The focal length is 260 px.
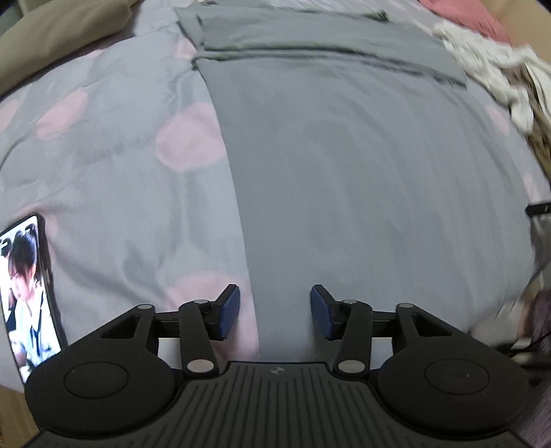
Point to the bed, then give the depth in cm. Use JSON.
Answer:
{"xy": [114, 161], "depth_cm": 17.9}

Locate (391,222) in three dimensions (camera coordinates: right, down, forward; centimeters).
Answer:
(8.9, -0.7, 19.2)

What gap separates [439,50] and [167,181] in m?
0.516

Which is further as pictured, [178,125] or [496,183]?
[496,183]

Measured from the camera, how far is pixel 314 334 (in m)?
0.162

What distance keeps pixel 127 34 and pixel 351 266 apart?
41.2cm

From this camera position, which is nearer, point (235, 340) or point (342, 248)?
point (235, 340)

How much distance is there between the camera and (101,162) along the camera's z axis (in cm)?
17.7

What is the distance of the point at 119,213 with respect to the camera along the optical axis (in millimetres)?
168

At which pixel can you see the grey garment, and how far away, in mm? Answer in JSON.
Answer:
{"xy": [361, 179], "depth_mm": 200}

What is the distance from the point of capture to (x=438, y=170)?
8.73 inches

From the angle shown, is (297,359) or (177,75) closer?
(297,359)

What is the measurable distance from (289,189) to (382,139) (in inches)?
4.36

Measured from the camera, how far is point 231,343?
156mm

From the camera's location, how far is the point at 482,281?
19.7 centimetres

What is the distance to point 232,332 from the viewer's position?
15.8cm

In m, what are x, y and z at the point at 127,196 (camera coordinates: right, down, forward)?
(-0.117, -0.026, 0.173)

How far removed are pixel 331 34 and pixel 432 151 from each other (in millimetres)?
203

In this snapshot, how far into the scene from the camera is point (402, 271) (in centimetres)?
18.2
